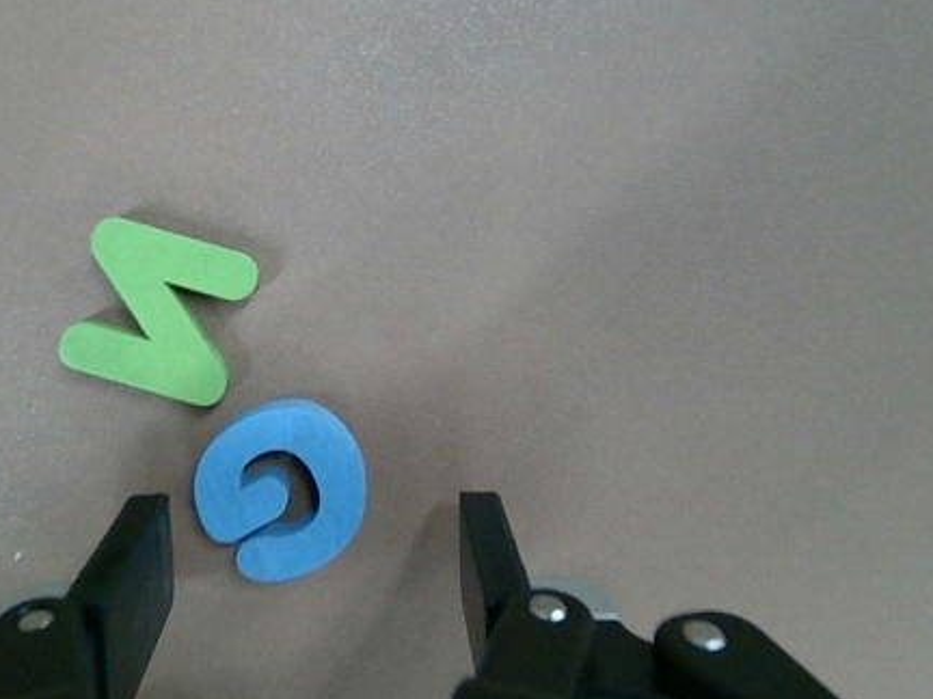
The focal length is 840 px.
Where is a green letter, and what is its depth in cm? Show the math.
Pixel: (173, 363)
Endpoints: (137, 386), (181, 235)
Size in pixels = √((181 − 137)² + (386 − 235)²) = 157 px
Physical size ≈ 2.9 cm
Depth = focal length × physical size / size in pixels = 840 × 2.9 / 157 = 15.5 cm
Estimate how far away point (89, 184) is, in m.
0.16
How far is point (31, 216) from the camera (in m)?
0.16
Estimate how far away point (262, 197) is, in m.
0.16
